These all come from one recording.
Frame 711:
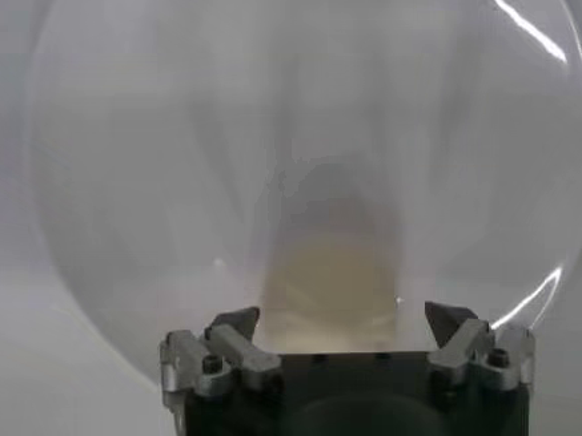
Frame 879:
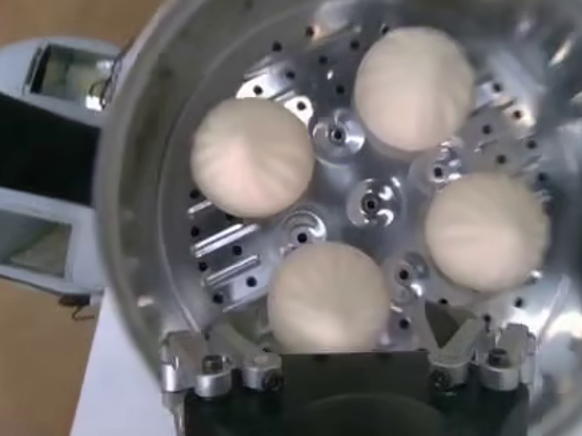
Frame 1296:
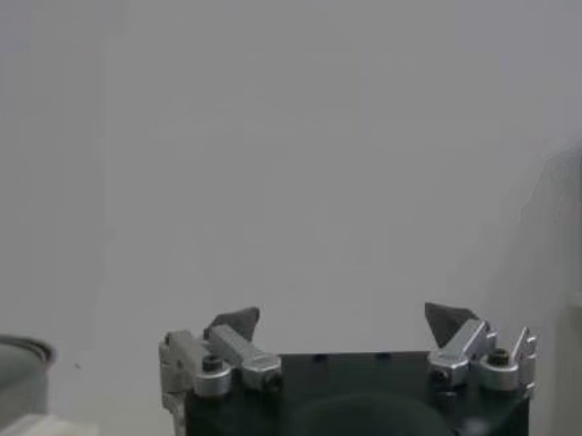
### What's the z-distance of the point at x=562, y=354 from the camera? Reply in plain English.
Maybe 0.590 metres.

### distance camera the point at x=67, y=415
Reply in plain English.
0.619 metres from the camera.

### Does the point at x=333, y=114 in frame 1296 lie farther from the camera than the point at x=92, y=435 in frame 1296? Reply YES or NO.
YES.

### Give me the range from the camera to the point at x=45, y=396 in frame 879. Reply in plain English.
It's 1.234 metres away.

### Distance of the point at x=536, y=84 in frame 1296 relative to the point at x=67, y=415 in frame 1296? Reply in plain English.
Just about 0.803 metres.

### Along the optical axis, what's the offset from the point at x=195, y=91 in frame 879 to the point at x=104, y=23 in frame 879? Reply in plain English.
About 0.975 metres.

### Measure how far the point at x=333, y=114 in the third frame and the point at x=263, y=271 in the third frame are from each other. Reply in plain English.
Looks like 0.238 metres.

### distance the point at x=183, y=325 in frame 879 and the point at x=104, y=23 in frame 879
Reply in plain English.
Roughly 1.253 metres.

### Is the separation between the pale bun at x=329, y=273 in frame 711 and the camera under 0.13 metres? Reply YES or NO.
NO.

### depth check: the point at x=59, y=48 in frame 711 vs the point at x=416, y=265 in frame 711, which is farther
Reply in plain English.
the point at x=416, y=265 in frame 711

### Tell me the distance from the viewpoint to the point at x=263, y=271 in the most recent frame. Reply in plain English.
Looks like 0.611 metres.

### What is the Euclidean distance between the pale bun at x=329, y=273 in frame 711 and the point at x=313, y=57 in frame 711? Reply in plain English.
About 0.127 metres apart.

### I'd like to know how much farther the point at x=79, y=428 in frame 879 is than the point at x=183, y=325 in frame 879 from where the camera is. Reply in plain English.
About 0.164 metres.

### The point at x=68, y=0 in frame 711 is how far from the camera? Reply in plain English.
It's roughly 0.230 metres from the lens.

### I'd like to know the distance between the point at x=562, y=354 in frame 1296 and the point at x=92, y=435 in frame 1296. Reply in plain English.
0.606 metres

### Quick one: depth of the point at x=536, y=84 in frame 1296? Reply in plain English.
0.603 metres from the camera.

